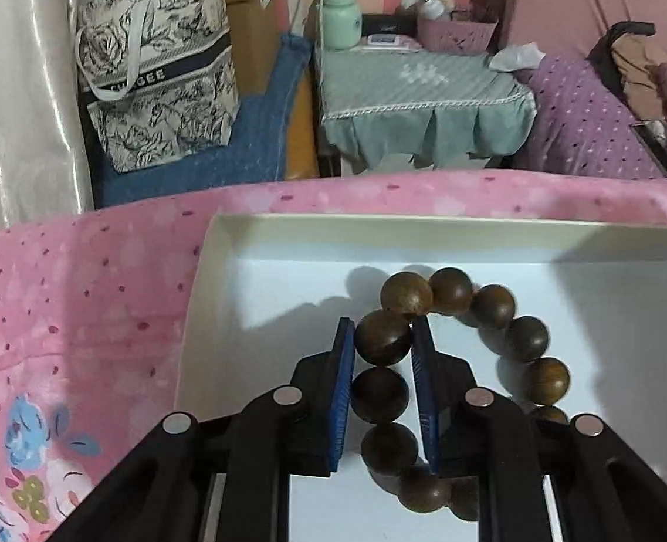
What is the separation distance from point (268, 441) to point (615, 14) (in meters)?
1.104

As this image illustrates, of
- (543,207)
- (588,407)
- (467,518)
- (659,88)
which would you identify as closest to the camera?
(467,518)

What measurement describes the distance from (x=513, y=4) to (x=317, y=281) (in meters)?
0.849

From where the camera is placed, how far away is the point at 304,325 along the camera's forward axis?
0.483ft

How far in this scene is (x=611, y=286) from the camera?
0.474ft

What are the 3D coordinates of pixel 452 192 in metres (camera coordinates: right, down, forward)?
(0.058, -0.038, 0.169)

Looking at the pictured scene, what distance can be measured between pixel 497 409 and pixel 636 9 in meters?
1.121

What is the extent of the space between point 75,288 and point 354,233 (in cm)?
14.5

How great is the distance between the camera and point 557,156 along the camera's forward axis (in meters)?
0.595

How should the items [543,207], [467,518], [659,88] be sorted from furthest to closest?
[659,88], [543,207], [467,518]

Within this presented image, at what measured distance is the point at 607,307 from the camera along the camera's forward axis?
140 mm

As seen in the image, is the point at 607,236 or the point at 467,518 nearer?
the point at 467,518

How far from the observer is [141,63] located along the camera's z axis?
408 mm

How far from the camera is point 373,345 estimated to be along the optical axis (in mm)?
119

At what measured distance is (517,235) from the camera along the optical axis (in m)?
0.134

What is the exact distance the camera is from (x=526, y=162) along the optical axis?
0.690 meters

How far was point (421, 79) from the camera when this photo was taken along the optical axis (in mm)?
686

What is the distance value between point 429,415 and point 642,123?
2.985 feet

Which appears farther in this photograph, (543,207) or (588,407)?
(543,207)

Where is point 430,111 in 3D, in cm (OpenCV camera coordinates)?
(18.7, -31.3, 64.8)

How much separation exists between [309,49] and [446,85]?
0.361 meters

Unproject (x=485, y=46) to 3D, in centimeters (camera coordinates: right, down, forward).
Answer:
(36.1, -55.1, 71.1)

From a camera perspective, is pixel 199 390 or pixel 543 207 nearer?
pixel 199 390
